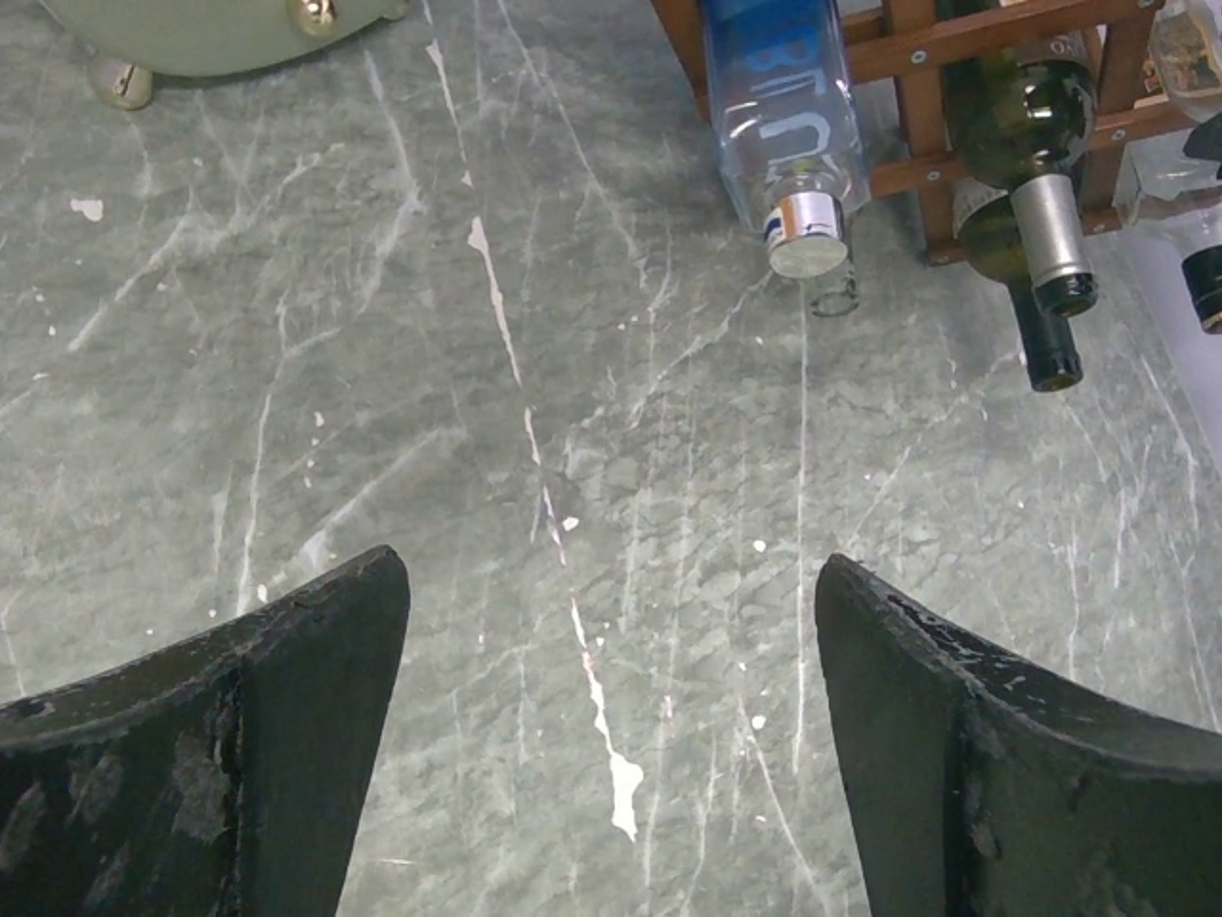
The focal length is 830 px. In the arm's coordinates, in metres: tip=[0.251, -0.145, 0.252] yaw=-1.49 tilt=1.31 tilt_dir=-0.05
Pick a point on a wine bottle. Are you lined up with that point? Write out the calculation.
Wine bottle: pixel (1018, 94)
Where the gripper would land if lowered straight down: (378, 697)
Offset right in the picture ~ 0.254 m
Offset up in the picture ~ 0.298 m
Picture right, in the arm's axes = (cos(yaw), sin(yaw)) = (cos(-1.49), sin(-1.49)) = (0.081, -0.997)
Picture up, in the arm's axes = (-sin(yaw), cos(yaw)) = (0.997, 0.081)
Move = offset right * picture right + offset up * picture up = 0.254 * (0.081, -0.997) + 0.298 * (0.997, 0.081) = (0.318, -0.229) m
New position = tip + move = (0.251, -0.145) + (0.318, -0.229) = (0.569, -0.374) m
Length of the move = sqrt(0.318**2 + (-0.229)**2) = 0.392 m
Lined up (within 0.02 m)? 0.392 >= 0.02, so no
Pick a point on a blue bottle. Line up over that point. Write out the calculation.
Blue bottle: pixel (795, 170)
Where the gripper would land if lowered straight down: (378, 697)
Offset right in the picture ~ 0.116 m
Offset up in the picture ~ 0.201 m
Picture right, in the arm's axes = (cos(yaw), sin(yaw)) = (cos(-1.49), sin(-1.49)) = (0.081, -0.997)
Picture up, in the arm's axes = (-sin(yaw), cos(yaw)) = (0.997, 0.081)
Move = offset right * picture right + offset up * picture up = 0.116 * (0.081, -0.997) + 0.201 * (0.997, 0.081) = (0.210, -0.099) m
New position = tip + move = (0.251, -0.145) + (0.210, -0.099) = (0.461, -0.244) m
Length of the move = sqrt(0.210**2 + (-0.099)**2) = 0.232 m
Lined up already (within 0.02 m)? 0.232 >= 0.02, so no
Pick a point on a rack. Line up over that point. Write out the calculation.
Rack: pixel (900, 42)
Where the gripper would land if lowered straight down: (378, 697)
Offset right in the picture ~ 0.184 m
Offset up in the picture ~ 0.308 m
Picture right, in the arm's axes = (cos(yaw), sin(yaw)) = (cos(-1.49), sin(-1.49)) = (0.081, -0.997)
Picture up, in the arm's axes = (-sin(yaw), cos(yaw)) = (0.997, 0.081)
Move = offset right * picture right + offset up * picture up = 0.184 * (0.081, -0.997) + 0.308 * (0.997, 0.081) = (0.322, -0.159) m
New position = tip + move = (0.251, -0.145) + (0.322, -0.159) = (0.573, -0.304) m
Length of the move = sqrt(0.322**2 + (-0.159)**2) = 0.359 m
Lined up already (within 0.02 m)? 0.359 >= 0.02, so no
